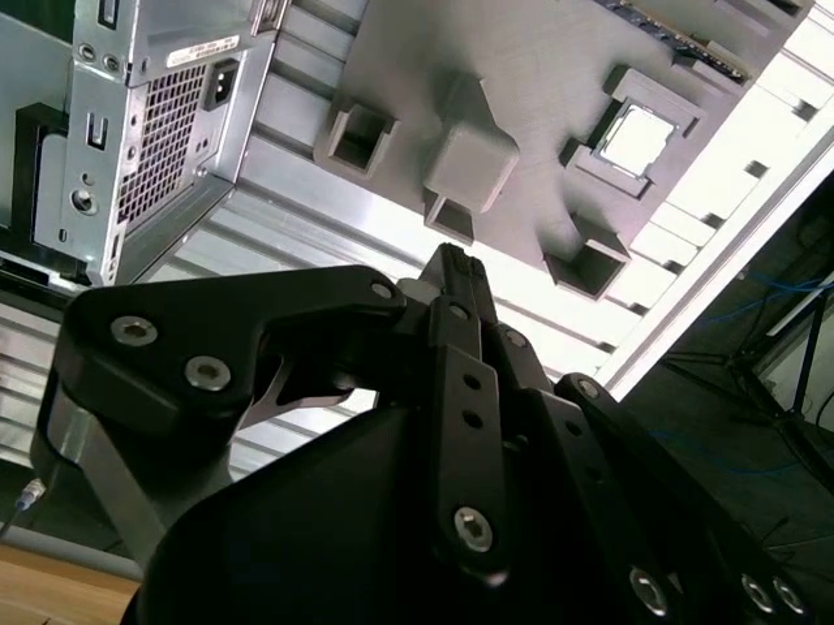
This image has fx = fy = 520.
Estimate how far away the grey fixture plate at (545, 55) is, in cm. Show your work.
Actual span: about 21.7 cm
Edge pixels: (357, 36), (673, 186)
Apparent span = sqrt((673 - 357)^2 + (186 - 36)^2) = 350 px
Depth = focal length * actual span / apparent span = 520 * 21.7 / 350 = 32.2 cm
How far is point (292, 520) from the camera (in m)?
0.062
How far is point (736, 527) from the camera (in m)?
0.090
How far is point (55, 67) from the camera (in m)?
0.164
